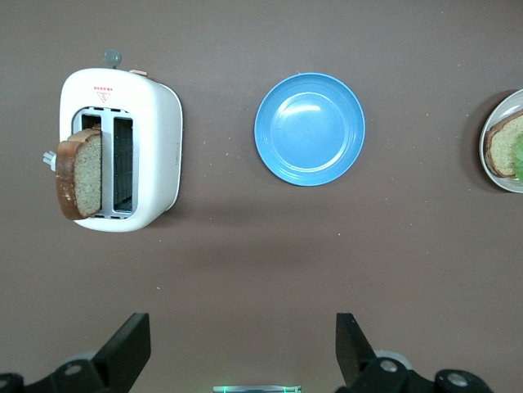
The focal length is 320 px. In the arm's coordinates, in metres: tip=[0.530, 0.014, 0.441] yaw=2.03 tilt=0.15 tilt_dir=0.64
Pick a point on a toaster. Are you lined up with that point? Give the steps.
Toaster: pixel (136, 110)
Going straight down, the gripper lands at: (252, 177)
Offset right in the picture ≈ -0.147 m
Offset up in the picture ≈ 0.121 m
Picture right, in the arm's axes = (cos(yaw), sin(yaw)) = (cos(2.03), sin(2.03)) = (-0.443, 0.896)
Picture up, in the arm's axes = (-sin(yaw), cos(yaw)) = (-0.896, -0.443)
Move = offset right × picture right + offset up × picture up = -0.147 × (-0.443, 0.896) + 0.121 × (-0.896, -0.443) = (-0.043, -0.185) m
New position = tip + move = (0.530, 0.014) + (-0.043, -0.185) = (0.487, -0.171) m
Distance to move = √((-0.043)² + (-0.185)²) = 0.190 m
Lined up (within 0.02 m)? 0.190 ≥ 0.02, so no
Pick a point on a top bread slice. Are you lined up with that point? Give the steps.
Top bread slice: pixel (78, 155)
Going straight down, the gripper lands at: (252, 177)
Offset right in the picture ≈ -0.197 m
Offset up in the picture ≈ 0.069 m
Picture right, in the arm's axes = (cos(yaw), sin(yaw)) = (cos(2.03), sin(2.03)) = (-0.443, 0.896)
Picture up, in the arm's axes = (-sin(yaw), cos(yaw)) = (-0.896, -0.443)
Move = offset right × picture right + offset up × picture up = -0.197 × (-0.443, 0.896) + 0.069 × (-0.896, -0.443) = (0.025, -0.207) m
New position = tip + move = (0.530, 0.014) + (0.025, -0.207) = (0.555, -0.193) m
Distance to move = √(0.025² + (-0.207)²) = 0.209 m
Lined up (within 0.02 m)? 0.209 ≥ 0.02, so no
